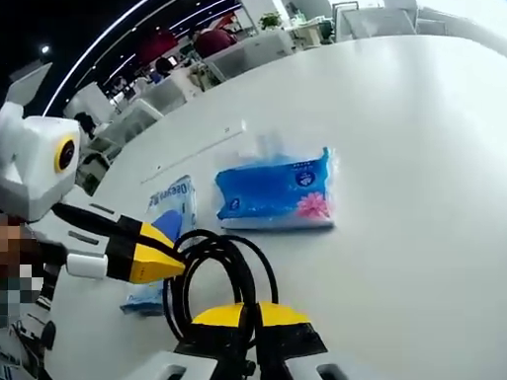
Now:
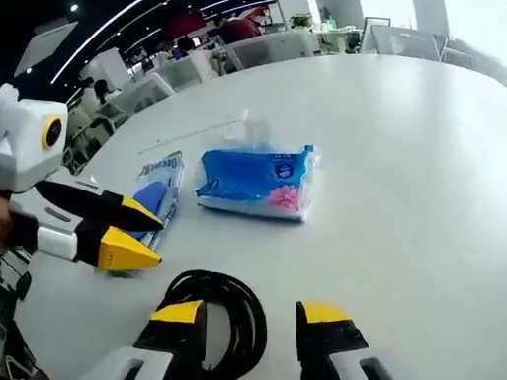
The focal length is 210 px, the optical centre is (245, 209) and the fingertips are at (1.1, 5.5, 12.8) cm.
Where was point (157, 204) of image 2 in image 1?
[176, 234]
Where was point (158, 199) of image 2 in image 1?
[176, 229]
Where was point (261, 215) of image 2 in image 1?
[291, 228]
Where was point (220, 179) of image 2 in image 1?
[240, 198]
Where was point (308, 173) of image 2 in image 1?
[330, 177]
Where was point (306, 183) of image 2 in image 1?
[330, 187]
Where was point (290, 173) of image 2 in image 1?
[311, 180]
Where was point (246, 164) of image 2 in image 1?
[265, 178]
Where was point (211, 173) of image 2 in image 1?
[228, 193]
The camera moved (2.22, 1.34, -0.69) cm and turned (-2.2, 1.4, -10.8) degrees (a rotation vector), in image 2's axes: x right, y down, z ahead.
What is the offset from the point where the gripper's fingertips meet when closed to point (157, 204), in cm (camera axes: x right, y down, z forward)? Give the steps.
In image 1: (176, 234)
Lens distortion: too large to triangulate
Depth by eye ≈ 30.3 cm
Right of the camera ≈ -13.6 cm
Down from the camera ≈ -0.8 cm
From the fingertips = (right, down, depth) − fingertips = (-13.6, -0.8, 30.3) − (1.1, 5.5, 12.8) = (-14.7, -6.3, 17.5) cm
Would closing now pinch that exact spot? no
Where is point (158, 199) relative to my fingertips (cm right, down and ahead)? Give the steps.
In image 1: (176, 229)
Lens distortion: too large to triangulate
Depth by eye ≈ 31.0 cm
Right of the camera ≈ -13.8 cm
Down from the camera ≈ -1.6 cm
From the fingertips = (right, down, depth) − fingertips = (-13.8, -1.6, 31.0) − (1.1, 5.5, 12.8) = (-14.9, -7.1, 18.2) cm
Would closing now pinch that exact spot? no
